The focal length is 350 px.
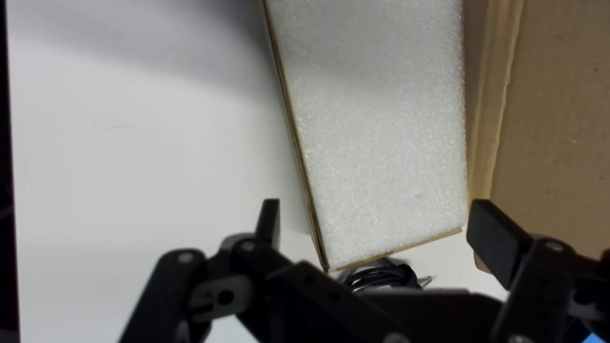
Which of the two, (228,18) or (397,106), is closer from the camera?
(228,18)

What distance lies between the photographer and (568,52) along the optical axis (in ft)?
0.659

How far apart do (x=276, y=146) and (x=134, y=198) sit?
0.361 ft

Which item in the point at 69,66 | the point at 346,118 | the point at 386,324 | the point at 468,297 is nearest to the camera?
the point at 386,324

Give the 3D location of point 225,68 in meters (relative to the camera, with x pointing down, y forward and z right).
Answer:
(-0.065, 0.219, -0.051)

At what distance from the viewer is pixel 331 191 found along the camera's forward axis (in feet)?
0.911

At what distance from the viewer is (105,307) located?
30.3 centimetres

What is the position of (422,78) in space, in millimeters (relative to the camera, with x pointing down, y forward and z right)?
(-68, 251, 83)

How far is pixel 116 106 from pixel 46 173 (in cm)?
6.9

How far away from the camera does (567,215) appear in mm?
239

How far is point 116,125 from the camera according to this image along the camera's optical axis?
226 mm

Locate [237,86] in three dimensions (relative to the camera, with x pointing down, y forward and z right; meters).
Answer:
(-0.056, 0.226, -0.045)

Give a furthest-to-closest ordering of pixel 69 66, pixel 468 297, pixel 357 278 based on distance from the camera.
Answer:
pixel 357 278 → pixel 69 66 → pixel 468 297

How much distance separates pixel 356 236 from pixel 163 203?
0.525 ft

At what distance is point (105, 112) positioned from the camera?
0.722ft

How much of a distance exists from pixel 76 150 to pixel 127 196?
0.045 m

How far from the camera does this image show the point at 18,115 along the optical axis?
8.30 inches

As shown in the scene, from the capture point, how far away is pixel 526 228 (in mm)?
260

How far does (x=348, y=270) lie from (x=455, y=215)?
115mm

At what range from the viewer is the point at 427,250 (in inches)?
14.35

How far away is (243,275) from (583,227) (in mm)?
243

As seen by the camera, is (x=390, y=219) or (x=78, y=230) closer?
(x=78, y=230)

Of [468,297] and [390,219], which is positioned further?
[390,219]
